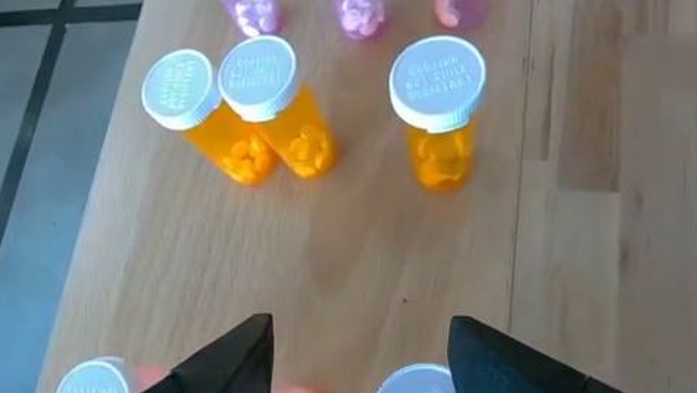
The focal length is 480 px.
Input: Looking at this frame, how far are the fingertips from the white cap at (x=438, y=68)?
[A] 3.0 inches [B] 6.4 inches [C] 1.4 inches [D] 13.7 inches
Output: A
Input: Give me the side offset to the pink bottle at (x=256, y=13), measured from the fingertips.
[A] 1.7 inches right [B] 1.7 inches left
Output: B
Input: Tell me whether the jaws would still fall short of the pink bottle at (x=256, y=13) once pushed 13 inches along their axis.
[A] No [B] Yes
Output: A
